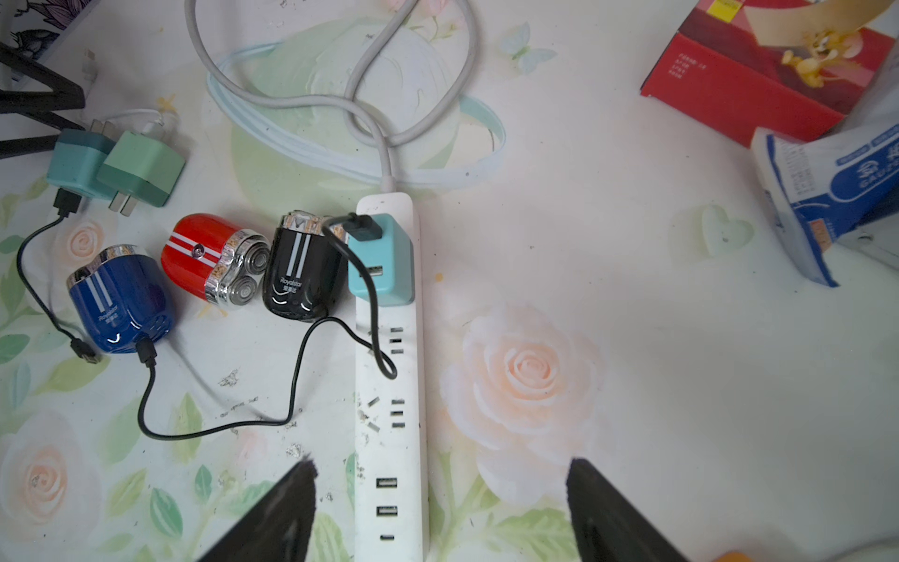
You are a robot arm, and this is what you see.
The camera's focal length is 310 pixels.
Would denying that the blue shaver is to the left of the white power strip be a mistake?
yes
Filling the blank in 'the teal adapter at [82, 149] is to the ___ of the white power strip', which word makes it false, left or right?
right
